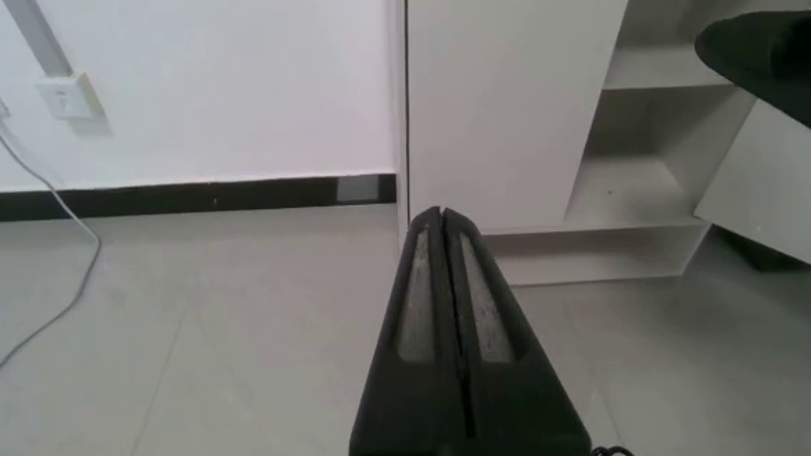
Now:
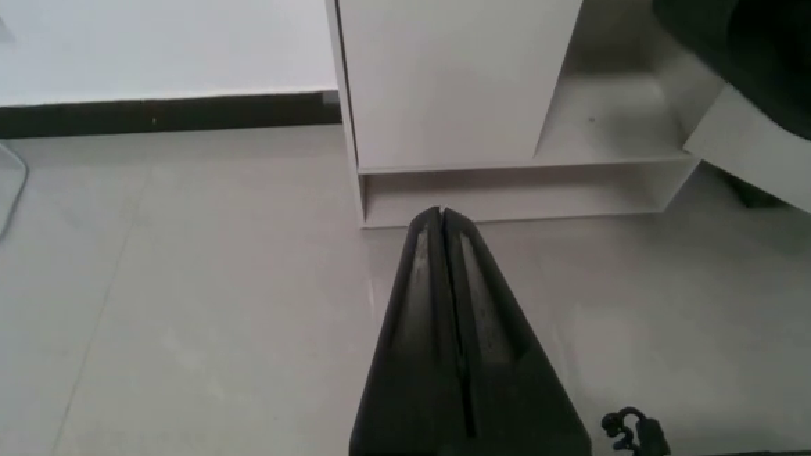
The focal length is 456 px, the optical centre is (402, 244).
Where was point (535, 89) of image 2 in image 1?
[565, 162]
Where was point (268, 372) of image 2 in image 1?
[326, 424]
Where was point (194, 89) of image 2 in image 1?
[255, 173]
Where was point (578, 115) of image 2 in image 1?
[598, 189]
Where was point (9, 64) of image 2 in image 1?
[102, 153]
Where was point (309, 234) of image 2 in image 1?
[358, 298]
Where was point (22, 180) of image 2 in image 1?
[95, 253]
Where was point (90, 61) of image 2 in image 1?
[171, 150]
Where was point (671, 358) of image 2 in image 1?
[712, 409]
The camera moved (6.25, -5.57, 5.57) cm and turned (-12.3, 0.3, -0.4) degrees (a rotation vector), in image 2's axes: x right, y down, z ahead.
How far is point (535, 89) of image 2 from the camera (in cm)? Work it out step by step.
In image 1: (565, 162)
Lens distortion: small
Without the rotation = (565, 162) rotated by (12.3, -0.3, 0.4) degrees = (574, 57)
Parallax in x = 574 - 535 = 39 px
Pixels from centre = 574 - 402 = 172 px
Depth = (focal length * move right - pixels from centre * move ahead) / parallax = (456 * 6.25 - 172 * 5.57) / 39 = (2850 - 958.04) / 39 = 1891.96 / 39 = 48.5 cm
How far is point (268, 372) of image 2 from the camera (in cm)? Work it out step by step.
In image 1: (326, 424)
Lens distortion: small
Without the rotation = (326, 424) rotated by (12.3, -0.3, 0.4) degrees = (327, 318)
Parallax in x = 327 - 268 = 59 px
Pixels from centre = 327 - 402 = -75 px
Depth = (focal length * move right - pixels from centre * move ahead) / parallax = (456 * 6.25 - (-75) * 5.57) / 59 = (2850 - (-417.75)) / 59 = 3267.75 / 59 = 55.4 cm
